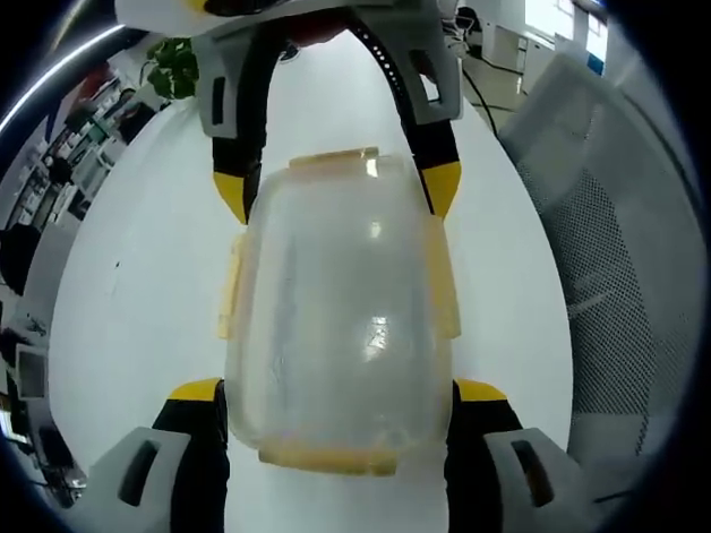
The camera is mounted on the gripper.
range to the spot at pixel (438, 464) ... 12.1 cm
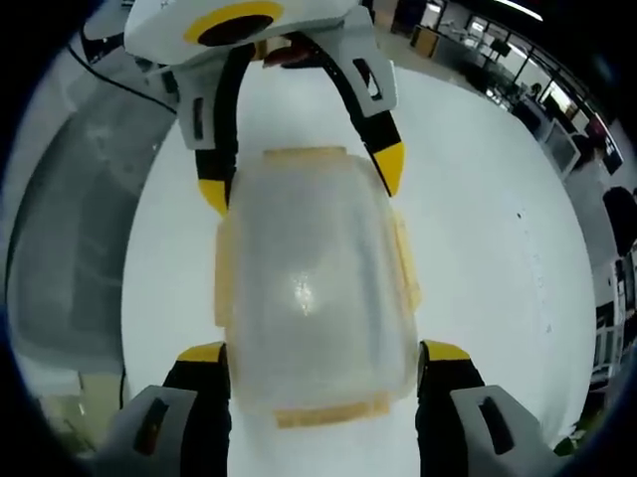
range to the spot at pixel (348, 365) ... 10.9 cm
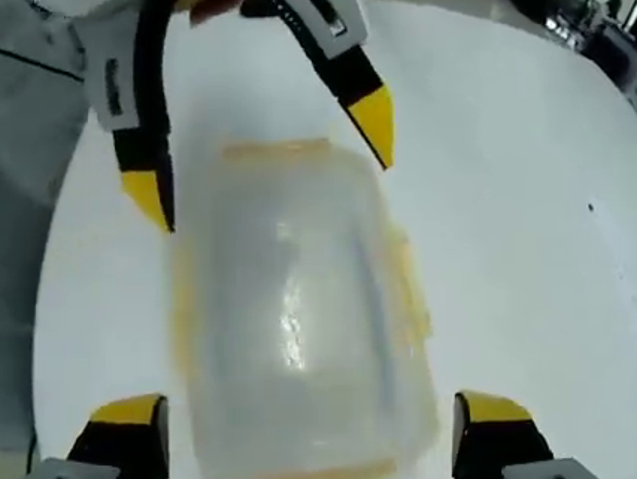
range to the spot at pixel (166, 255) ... 22.2 cm
